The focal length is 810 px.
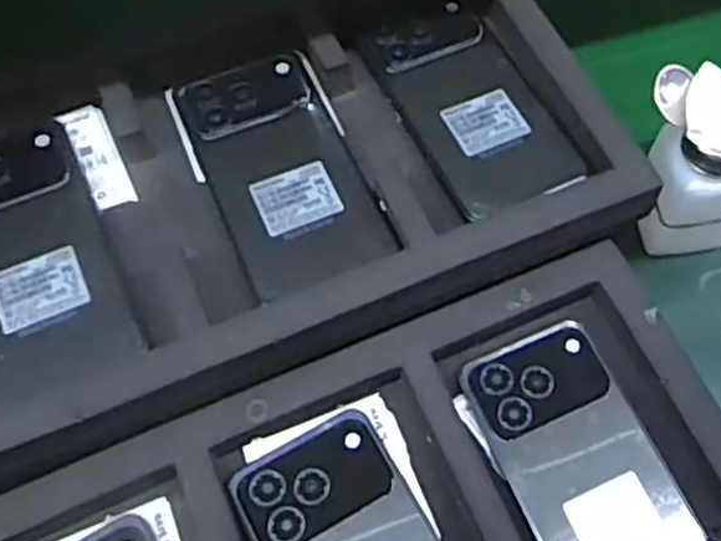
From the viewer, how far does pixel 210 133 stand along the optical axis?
1.521 ft

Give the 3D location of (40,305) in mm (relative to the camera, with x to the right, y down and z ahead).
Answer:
(-151, 17, 415)

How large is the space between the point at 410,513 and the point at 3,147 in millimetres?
292

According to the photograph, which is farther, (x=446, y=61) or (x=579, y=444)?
(x=446, y=61)

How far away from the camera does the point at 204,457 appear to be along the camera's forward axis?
39.8 centimetres

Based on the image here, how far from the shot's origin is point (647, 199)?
416 millimetres

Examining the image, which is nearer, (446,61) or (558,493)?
(558,493)

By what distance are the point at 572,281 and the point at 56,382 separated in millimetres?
257

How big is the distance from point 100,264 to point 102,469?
0.102m

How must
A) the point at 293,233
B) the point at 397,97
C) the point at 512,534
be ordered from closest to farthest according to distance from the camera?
the point at 512,534
the point at 293,233
the point at 397,97

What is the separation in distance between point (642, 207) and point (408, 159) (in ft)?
0.424

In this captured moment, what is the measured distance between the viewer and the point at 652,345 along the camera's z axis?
0.411 meters

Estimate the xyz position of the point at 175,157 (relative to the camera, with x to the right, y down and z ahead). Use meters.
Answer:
(-0.099, -0.062, 0.466)

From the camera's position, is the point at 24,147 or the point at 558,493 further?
the point at 24,147

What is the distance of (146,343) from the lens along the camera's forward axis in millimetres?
397

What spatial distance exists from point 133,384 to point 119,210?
0.114m

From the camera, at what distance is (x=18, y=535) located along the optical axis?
0.392 metres

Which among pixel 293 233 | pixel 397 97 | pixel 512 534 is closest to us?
pixel 512 534

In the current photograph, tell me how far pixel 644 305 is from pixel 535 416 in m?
0.086

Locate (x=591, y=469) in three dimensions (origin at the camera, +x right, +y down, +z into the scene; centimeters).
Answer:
(11.5, 9.9, 39.1)

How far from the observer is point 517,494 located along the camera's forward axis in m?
0.393

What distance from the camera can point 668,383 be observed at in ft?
1.309

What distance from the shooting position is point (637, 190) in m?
0.410
